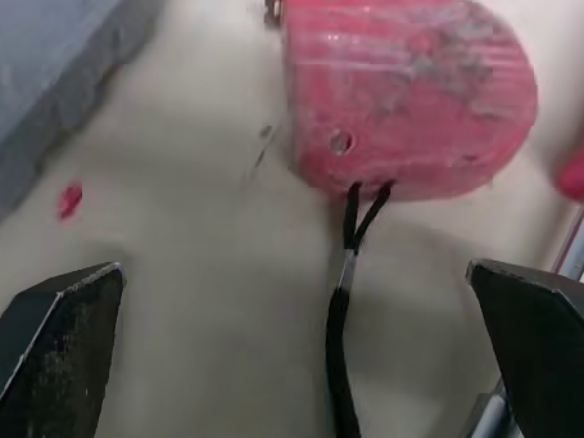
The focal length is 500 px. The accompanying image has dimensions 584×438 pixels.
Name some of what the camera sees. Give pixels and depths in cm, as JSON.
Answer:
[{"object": "pink tape measure", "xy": [407, 87], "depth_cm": 12.7}]

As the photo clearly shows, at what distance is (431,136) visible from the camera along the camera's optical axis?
121 mm

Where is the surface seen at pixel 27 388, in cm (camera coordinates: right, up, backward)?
(-3.3, -2.1, -5.8)

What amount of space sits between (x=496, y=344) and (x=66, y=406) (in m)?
0.073

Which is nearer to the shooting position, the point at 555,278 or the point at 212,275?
the point at 555,278

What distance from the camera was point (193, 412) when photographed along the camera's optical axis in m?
0.100

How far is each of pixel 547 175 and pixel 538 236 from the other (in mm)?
21

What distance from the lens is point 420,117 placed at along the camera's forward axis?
12.3 cm

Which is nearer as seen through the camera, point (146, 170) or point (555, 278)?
point (555, 278)

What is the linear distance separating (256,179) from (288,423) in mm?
62

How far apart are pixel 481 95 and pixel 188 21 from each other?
90 mm

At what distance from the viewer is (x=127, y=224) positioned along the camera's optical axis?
120 millimetres

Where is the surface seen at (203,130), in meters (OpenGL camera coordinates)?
(-0.024, 0.024, -0.138)

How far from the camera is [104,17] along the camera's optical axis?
11.9 cm

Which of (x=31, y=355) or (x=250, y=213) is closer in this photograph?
(x=31, y=355)

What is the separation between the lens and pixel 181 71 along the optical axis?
0.147 m

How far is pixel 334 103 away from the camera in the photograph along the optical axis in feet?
0.395

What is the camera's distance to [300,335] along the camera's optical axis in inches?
4.34
